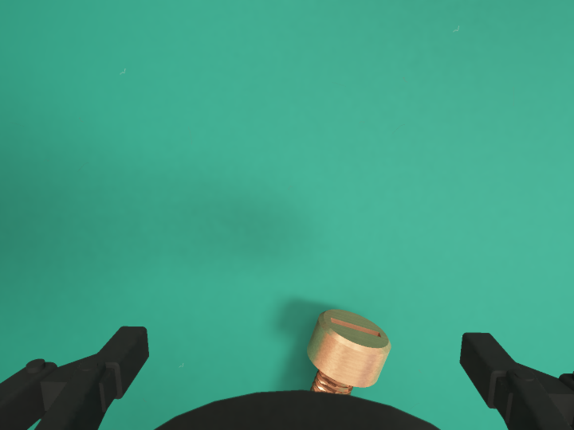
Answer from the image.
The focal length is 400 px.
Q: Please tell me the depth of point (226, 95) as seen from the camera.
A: 0.194 m
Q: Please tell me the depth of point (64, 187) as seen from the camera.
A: 0.204 m
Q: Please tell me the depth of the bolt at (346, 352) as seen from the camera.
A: 0.184 m
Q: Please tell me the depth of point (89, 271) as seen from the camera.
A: 0.214 m
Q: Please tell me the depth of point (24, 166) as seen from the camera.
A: 0.202 m
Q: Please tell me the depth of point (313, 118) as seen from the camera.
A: 0.197 m
